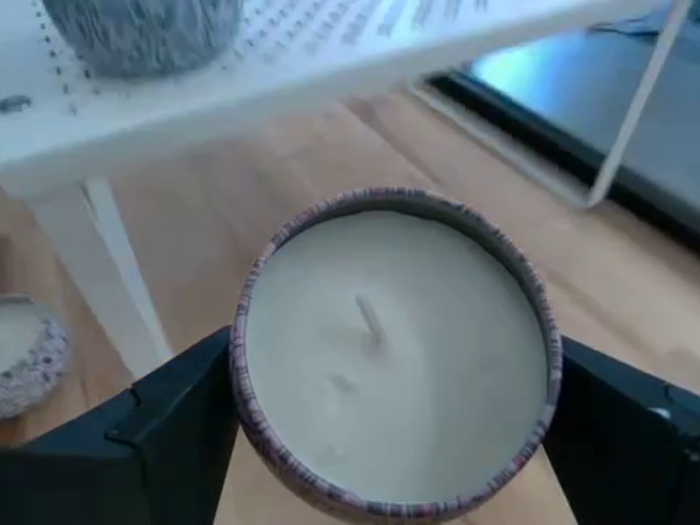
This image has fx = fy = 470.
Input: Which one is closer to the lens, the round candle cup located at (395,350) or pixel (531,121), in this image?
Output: the round candle cup located at (395,350)
